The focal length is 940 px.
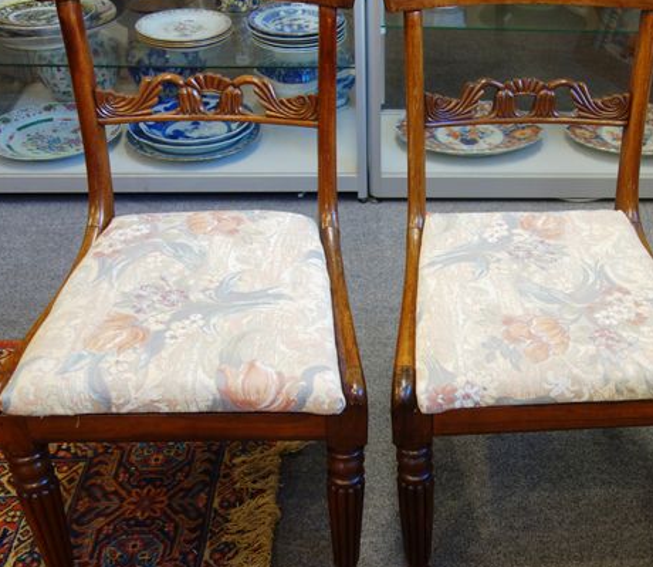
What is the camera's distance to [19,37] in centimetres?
218

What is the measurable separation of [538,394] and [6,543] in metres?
0.87

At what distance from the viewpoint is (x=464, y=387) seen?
1158 millimetres

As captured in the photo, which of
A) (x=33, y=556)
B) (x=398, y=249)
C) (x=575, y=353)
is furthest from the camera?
(x=398, y=249)

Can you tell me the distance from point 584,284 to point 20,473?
2.62 feet

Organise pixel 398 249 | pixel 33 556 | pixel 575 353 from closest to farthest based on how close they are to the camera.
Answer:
1. pixel 575 353
2. pixel 33 556
3. pixel 398 249

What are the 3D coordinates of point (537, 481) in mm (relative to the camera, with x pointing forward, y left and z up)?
(1573, -355, -332)

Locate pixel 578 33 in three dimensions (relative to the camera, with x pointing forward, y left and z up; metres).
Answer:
(2.12, -0.58, 0.57)

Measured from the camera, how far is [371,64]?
2058 millimetres

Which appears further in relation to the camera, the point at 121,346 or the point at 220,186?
the point at 220,186

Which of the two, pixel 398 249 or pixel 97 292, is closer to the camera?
pixel 97 292

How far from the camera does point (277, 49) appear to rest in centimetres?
212

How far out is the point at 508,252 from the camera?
1.37 m

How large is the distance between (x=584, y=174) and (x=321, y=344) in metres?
1.27

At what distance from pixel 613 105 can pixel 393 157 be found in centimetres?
95

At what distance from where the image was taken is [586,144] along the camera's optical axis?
7.70 ft

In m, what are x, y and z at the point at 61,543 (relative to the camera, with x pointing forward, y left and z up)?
(1.32, 0.37, -0.36)

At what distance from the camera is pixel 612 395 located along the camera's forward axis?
3.82ft

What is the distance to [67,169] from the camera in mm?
2340

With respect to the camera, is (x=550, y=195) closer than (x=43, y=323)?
No

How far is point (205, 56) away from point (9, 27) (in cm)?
46

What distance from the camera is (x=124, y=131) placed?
2478 mm

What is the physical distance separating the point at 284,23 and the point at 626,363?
130 cm
